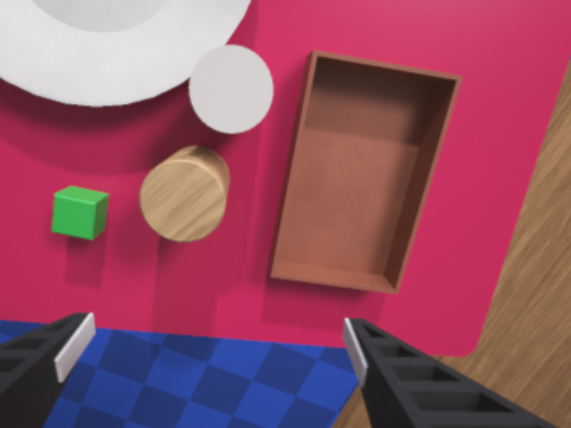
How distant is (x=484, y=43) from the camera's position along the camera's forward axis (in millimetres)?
238

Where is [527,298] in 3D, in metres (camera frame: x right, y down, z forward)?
(0.641, 0.226, 1.062)

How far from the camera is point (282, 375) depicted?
29.2 cm

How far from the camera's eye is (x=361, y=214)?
0.845ft

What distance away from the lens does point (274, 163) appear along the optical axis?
0.244 meters

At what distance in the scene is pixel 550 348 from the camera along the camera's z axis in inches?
44.02

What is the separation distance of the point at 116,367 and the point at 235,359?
9.3cm

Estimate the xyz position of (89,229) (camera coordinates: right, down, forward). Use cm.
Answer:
(-12.1, 1.0, 21.7)

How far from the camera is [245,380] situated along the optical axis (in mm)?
290

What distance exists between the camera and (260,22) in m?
0.219

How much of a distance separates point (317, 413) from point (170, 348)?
13.2cm

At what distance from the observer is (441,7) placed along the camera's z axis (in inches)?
9.01
